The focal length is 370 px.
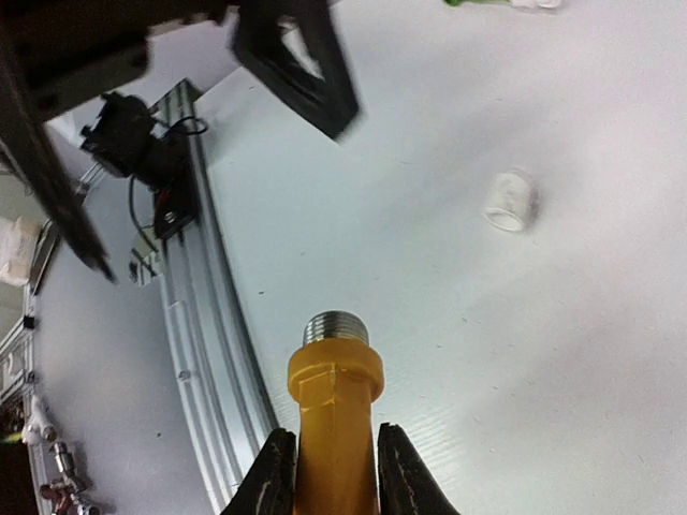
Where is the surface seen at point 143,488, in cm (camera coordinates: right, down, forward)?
(-22.0, 26.4, 32.7)

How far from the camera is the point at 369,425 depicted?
0.082 m

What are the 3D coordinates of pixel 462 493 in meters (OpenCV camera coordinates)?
(0.093, 0.172, 0.223)

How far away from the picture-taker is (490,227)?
28.4 centimetres

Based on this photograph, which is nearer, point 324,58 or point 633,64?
point 324,58

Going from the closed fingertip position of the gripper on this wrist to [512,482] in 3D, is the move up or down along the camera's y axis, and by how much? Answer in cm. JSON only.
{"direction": "down", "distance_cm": 11.0}

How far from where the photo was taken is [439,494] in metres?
0.063

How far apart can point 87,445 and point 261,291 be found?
0.357m

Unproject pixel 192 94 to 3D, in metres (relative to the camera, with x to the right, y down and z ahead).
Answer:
(-0.241, -0.275, 0.551)

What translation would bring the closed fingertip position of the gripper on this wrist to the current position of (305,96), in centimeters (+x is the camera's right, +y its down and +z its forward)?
(-1.3, -10.7, 2.6)

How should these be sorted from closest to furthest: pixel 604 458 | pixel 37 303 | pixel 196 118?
pixel 604 458, pixel 196 118, pixel 37 303

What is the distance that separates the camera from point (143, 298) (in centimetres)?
42.0

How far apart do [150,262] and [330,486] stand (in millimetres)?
438

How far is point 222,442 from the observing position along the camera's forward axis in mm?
305

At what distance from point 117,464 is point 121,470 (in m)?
0.011

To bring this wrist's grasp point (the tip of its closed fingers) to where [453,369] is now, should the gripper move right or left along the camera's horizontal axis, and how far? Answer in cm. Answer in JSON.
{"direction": "right", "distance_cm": 8.6}

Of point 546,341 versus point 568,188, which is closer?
point 546,341

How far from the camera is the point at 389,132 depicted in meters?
0.359

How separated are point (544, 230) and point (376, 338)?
0.163m

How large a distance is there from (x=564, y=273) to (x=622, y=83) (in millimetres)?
219

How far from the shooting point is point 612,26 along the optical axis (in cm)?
28.5

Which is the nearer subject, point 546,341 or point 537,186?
point 546,341

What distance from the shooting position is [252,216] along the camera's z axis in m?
0.397

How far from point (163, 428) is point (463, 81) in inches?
19.24

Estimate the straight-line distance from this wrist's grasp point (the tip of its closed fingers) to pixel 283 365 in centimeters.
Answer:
23.6

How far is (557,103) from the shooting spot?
29.0 cm

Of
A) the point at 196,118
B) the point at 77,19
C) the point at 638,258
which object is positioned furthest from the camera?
the point at 196,118
